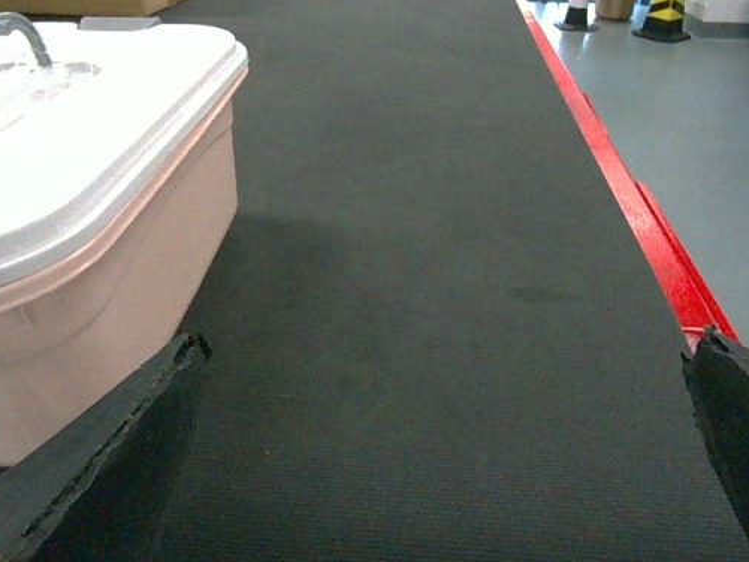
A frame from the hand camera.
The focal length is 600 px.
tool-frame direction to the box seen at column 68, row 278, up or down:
Down.
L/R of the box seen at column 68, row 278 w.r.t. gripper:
Left.
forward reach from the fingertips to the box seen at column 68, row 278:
11.6 centimeters.
